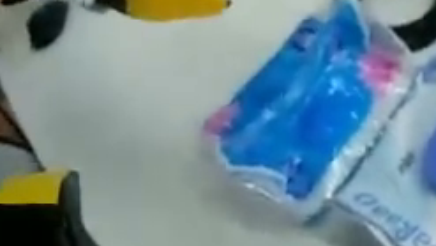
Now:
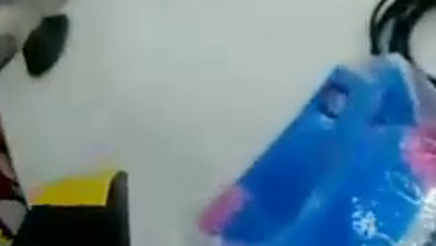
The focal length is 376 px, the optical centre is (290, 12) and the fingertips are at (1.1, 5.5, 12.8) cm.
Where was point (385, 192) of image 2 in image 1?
[345, 100]
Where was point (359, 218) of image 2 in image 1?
[326, 119]
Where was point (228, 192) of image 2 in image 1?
[224, 109]
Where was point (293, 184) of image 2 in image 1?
[276, 98]
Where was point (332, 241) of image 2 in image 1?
[306, 135]
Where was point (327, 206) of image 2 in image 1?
[301, 111]
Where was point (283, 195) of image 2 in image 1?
[268, 106]
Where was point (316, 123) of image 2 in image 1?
[291, 55]
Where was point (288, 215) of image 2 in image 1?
[272, 119]
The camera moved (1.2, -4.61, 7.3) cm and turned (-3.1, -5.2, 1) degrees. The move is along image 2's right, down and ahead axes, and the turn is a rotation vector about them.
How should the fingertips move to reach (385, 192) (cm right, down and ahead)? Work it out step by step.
Same point in image 1: (345, 100)
Lens distortion: too large to triangulate
Depth ≈ 16.0 cm
Right of the camera ≈ 4.5 cm
Down from the camera ≈ 8.5 cm
From the fingertips = (right, down, depth) − fingertips = (4.5, 8.5, 16.0) − (1.1, 5.5, 12.8) = (3.4, 3.0, 3.2) cm
If I closed now, would that point be between the fingertips? no
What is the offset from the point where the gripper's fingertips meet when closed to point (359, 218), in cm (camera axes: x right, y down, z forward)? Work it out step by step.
Same point in image 1: (326, 119)
Lens distortion: too large to triangulate
Depth ≈ 15.1 cm
Right of the camera ≈ 3.2 cm
Down from the camera ≈ 9.4 cm
From the fingertips = (right, down, depth) − fingertips = (3.2, 9.4, 15.1) − (1.1, 5.5, 12.8) = (2.1, 3.9, 2.3) cm
If I closed now, would that point be between the fingertips? no
